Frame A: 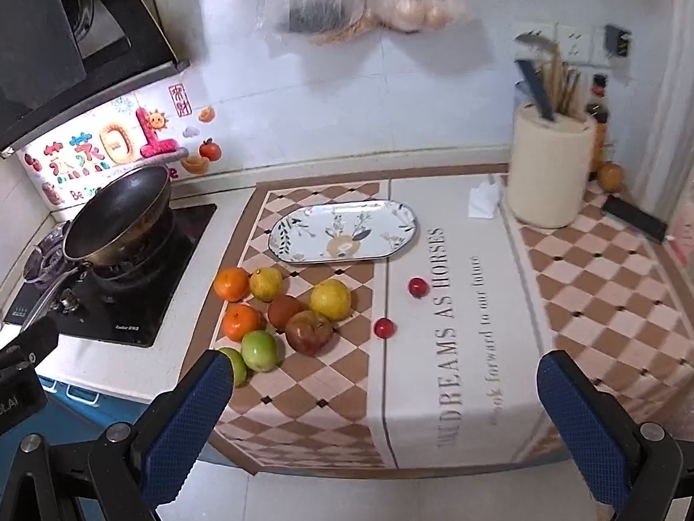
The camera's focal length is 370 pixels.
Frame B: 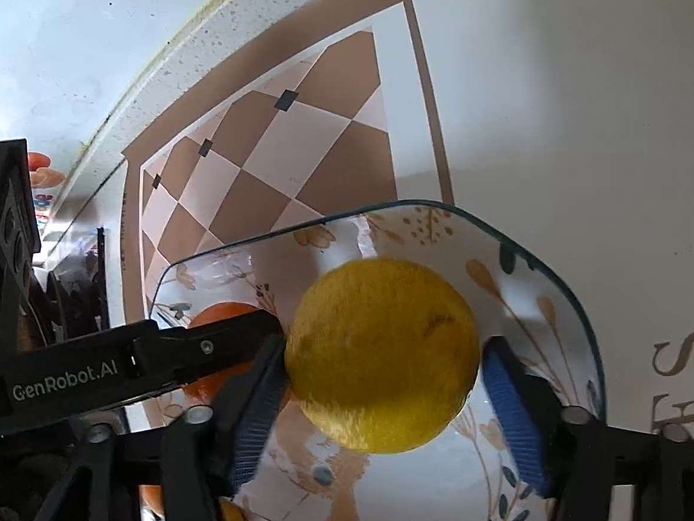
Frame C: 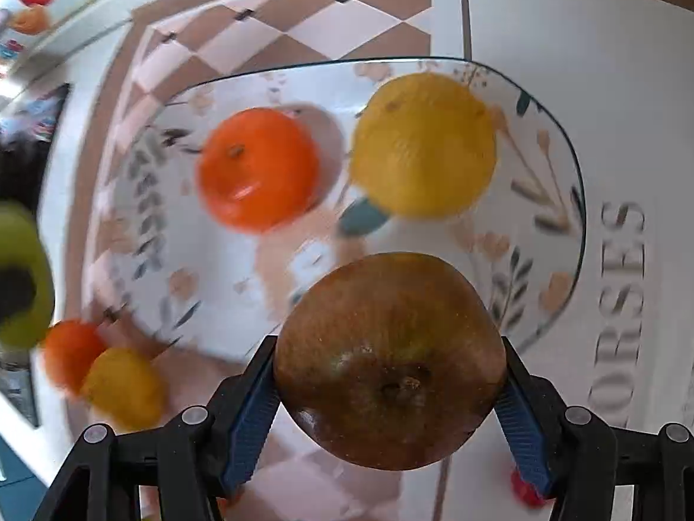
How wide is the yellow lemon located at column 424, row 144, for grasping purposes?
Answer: about 5.8 cm
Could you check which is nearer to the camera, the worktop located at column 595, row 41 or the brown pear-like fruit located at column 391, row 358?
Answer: the brown pear-like fruit
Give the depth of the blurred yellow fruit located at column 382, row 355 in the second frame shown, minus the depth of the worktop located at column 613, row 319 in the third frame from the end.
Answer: -40.9 cm
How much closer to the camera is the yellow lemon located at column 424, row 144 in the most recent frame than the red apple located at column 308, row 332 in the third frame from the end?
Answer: 36.6 cm
